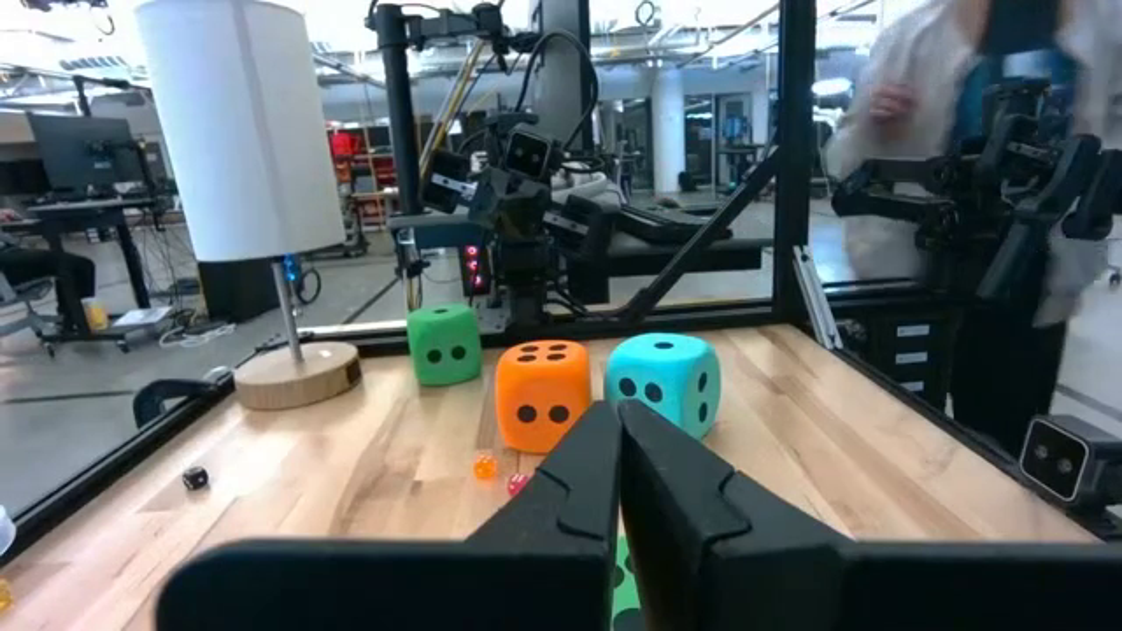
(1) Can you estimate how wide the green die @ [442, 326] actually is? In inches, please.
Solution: About 3.0in
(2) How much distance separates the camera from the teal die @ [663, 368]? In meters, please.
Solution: About 0.468m
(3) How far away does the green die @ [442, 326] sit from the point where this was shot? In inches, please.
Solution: About 25.5in
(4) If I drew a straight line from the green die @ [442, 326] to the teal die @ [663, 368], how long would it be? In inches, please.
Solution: About 11.3in
